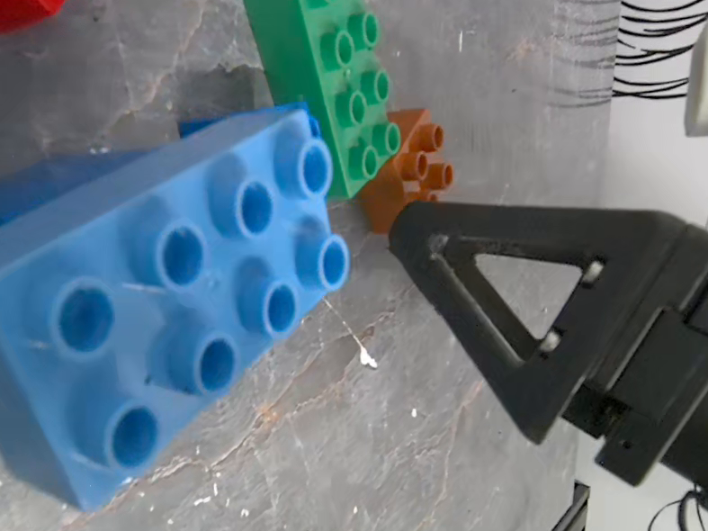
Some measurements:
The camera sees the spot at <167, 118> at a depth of 15 cm.
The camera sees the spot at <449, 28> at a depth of 29 cm.
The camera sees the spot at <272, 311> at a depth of 10 cm.
